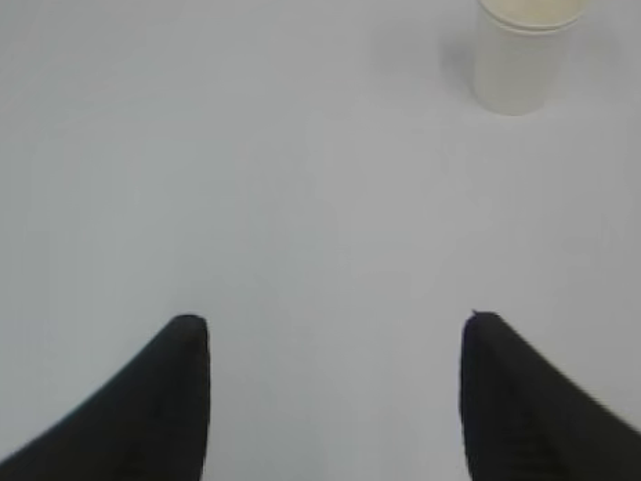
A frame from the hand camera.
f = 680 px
In camera coordinates, pixel x=567, y=167 has a depth of 435mm.
The camera depth at the cup at x=527, y=32 is 396mm.
From the viewpoint of this photo, pixel x=102, y=380 is 373mm away.
The depth of pixel x=225, y=371 is 372mm.
From where the picture was taken, pixel x=387, y=277 is about 396mm away.
Relative to the camera, pixel x=426, y=198 sits at a depth of 426mm.
The distance from the camera to pixel x=357, y=122 is 467mm.
